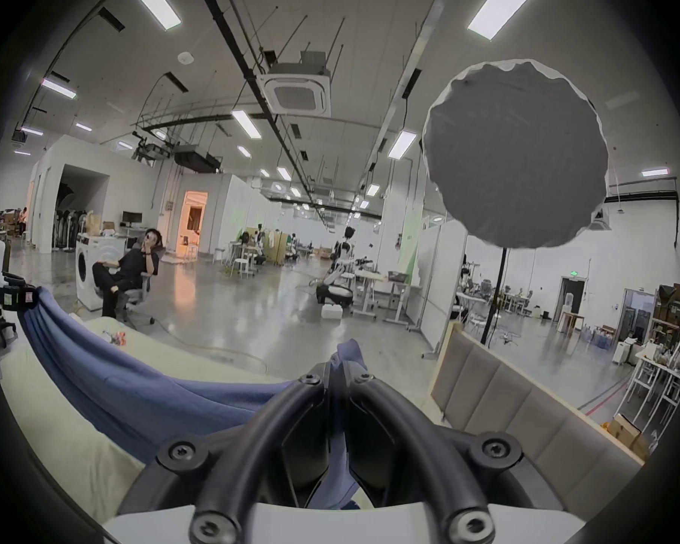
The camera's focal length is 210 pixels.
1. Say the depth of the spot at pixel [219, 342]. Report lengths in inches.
around 73.7 inches
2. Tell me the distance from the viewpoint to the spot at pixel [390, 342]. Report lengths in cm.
around 271.2 centimetres
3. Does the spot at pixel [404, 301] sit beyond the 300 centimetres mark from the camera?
yes
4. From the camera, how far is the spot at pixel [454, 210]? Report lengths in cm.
around 85.9 centimetres
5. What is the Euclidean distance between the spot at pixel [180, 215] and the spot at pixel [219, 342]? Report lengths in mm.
around 6290 millimetres
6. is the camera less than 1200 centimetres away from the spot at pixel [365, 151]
yes
